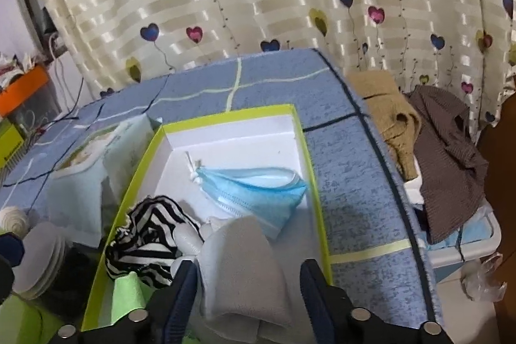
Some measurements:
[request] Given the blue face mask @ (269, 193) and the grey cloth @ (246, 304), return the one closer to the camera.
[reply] grey cloth
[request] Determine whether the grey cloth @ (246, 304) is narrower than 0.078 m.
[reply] yep
